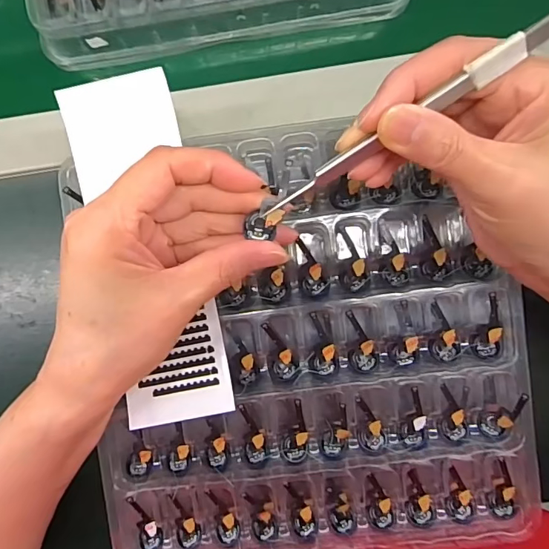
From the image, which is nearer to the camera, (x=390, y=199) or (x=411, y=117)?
(x=411, y=117)

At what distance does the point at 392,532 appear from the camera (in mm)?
273

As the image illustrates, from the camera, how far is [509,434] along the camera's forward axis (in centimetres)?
27.1

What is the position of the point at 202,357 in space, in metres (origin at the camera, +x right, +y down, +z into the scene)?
(-0.041, 0.048, 0.259)

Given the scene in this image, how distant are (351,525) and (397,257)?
167mm

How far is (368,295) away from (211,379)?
4.14 inches

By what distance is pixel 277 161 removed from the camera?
274 millimetres

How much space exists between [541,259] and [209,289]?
151 millimetres

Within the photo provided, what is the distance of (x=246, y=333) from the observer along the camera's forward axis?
0.898ft

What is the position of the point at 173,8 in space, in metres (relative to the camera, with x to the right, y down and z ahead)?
(-0.067, -0.177, 0.315)

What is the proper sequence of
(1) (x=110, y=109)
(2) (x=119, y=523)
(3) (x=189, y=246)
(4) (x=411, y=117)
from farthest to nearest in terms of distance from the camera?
(2) (x=119, y=523) → (1) (x=110, y=109) → (3) (x=189, y=246) → (4) (x=411, y=117)

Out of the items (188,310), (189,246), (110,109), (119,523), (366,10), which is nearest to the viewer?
(188,310)

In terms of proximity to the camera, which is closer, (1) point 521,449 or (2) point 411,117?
(2) point 411,117

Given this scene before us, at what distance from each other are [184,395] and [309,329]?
82 millimetres

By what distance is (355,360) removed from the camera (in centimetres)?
27.6

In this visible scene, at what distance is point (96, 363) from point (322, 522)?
0.582 feet

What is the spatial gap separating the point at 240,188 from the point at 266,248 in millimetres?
29

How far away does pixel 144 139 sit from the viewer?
257 mm

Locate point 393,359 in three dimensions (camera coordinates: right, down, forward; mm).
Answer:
(73, 52, 277)

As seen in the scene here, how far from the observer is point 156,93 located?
25.0 cm

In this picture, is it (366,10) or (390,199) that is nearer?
(390,199)

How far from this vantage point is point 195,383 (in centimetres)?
25.8

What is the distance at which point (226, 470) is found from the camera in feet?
0.89
